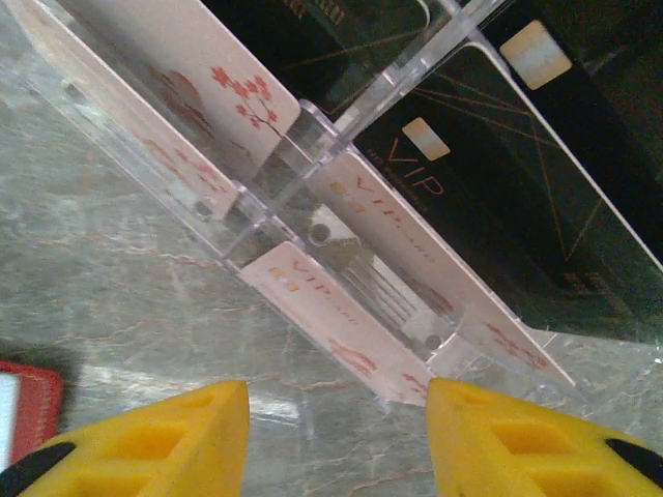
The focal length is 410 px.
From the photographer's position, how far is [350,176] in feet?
0.34

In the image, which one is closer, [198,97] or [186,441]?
[186,441]

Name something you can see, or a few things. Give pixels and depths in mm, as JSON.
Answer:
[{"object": "wallet", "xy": [26, 409], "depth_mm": 157}, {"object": "credit cards", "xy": [332, 312], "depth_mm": 139}]

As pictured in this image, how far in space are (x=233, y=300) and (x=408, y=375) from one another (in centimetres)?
7.6

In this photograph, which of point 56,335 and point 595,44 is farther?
point 56,335

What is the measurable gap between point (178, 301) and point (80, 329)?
0.04 m

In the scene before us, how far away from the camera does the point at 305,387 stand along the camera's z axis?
177mm

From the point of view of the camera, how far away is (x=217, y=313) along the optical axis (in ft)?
0.55

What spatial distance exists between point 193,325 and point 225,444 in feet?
0.32

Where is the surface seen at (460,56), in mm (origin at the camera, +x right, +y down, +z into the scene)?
(22, -34, 72)

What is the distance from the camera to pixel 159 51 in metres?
0.11

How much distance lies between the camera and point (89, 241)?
0.16 metres

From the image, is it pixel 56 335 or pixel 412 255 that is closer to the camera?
pixel 412 255

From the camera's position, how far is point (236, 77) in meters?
0.09

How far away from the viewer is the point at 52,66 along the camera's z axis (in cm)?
14.4

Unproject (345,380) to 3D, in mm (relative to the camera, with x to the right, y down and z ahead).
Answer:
(4, 60, 179)

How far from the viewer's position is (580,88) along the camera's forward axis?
73 mm

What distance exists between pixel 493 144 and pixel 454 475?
0.213 ft
